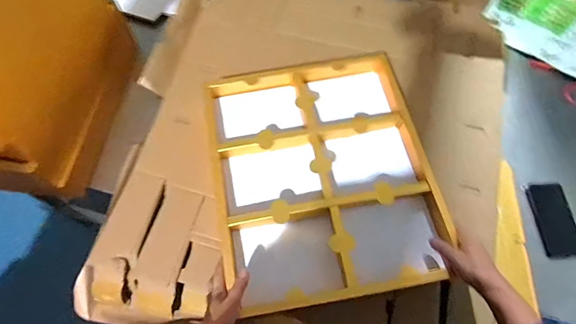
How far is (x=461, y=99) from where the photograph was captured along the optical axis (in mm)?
808

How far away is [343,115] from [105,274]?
0.549 meters

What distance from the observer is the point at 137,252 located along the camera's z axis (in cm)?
66.0

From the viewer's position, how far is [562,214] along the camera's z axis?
77.4 centimetres

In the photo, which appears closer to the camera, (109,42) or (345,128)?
(345,128)

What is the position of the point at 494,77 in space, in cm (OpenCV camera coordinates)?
(47.7, -19.5, 86.0)

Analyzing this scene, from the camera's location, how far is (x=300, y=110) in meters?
0.719

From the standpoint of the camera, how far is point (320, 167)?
2.126 ft

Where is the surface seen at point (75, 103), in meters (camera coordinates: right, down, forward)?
(-0.448, -0.122, 0.749)

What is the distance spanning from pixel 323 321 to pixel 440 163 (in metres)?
0.394

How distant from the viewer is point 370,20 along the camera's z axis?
87.9 cm

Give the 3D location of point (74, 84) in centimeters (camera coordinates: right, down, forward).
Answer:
(-44.5, -16.1, 74.4)

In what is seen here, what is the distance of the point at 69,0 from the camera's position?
69.4cm

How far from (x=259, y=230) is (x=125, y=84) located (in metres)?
0.529

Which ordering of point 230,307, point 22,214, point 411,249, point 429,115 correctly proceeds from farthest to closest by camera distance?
point 22,214 > point 429,115 > point 411,249 > point 230,307

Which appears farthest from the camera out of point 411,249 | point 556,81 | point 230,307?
point 556,81

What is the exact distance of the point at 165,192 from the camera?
2.350ft

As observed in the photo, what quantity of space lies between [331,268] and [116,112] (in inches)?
24.55

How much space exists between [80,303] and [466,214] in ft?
2.538

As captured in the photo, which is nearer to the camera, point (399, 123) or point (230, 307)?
point (230, 307)

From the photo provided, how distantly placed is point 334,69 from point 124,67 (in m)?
0.510

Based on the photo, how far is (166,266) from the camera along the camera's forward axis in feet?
2.115

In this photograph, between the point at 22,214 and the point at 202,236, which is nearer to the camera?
the point at 202,236
